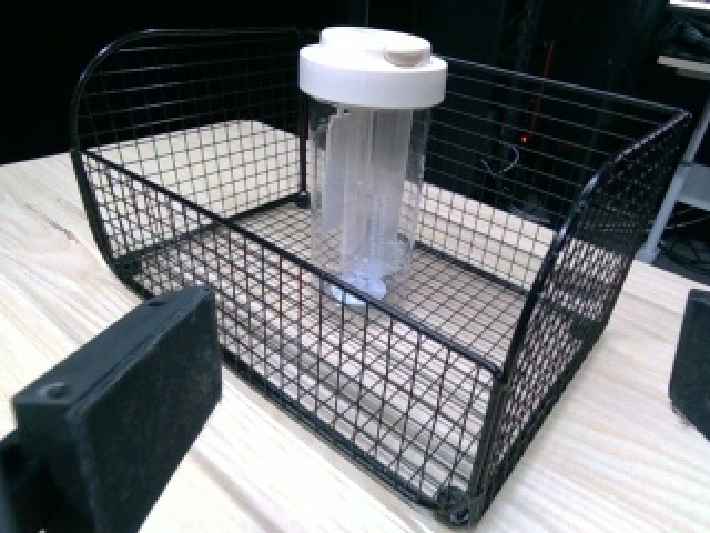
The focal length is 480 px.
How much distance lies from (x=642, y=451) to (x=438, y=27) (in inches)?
61.72

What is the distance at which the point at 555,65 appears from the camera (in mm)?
1780

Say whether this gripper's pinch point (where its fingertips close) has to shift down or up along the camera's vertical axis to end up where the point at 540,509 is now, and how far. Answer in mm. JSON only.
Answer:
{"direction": "down", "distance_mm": 114}

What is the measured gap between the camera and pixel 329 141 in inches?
10.88

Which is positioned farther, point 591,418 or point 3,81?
point 3,81

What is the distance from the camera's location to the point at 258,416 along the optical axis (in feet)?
0.901

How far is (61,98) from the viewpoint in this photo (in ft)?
3.671

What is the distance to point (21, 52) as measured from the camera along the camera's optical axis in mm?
1034

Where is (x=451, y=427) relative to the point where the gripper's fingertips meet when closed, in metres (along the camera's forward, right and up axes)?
(0.155, 0.036, -0.083)

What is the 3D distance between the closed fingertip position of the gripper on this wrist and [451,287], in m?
0.277

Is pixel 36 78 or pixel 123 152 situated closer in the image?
pixel 123 152

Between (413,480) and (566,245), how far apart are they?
0.481 feet

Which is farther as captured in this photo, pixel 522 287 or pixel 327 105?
pixel 522 287

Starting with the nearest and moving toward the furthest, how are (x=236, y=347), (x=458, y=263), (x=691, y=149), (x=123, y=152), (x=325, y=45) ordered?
1. (x=325, y=45)
2. (x=236, y=347)
3. (x=458, y=263)
4. (x=123, y=152)
5. (x=691, y=149)

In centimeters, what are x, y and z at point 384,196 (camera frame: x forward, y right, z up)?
(28.7, 1.9, 4.2)

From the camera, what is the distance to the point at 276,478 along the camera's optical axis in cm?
24.3

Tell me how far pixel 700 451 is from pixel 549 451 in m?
0.091

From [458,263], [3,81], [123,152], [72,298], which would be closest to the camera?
[72,298]

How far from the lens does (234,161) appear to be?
59.7 centimetres

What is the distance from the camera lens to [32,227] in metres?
0.440

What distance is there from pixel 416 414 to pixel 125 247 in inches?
10.68

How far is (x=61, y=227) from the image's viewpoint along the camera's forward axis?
1.451 feet

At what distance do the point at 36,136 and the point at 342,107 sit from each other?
111.6cm

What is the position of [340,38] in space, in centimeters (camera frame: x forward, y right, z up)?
(25.9, -0.7, 12.2)

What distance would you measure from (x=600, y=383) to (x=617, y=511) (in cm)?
9.3

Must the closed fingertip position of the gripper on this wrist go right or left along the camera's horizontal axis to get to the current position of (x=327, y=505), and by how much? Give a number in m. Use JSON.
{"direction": "left", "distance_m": 0.031}

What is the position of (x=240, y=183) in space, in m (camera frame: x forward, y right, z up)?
(0.544, -0.124, 0.092)
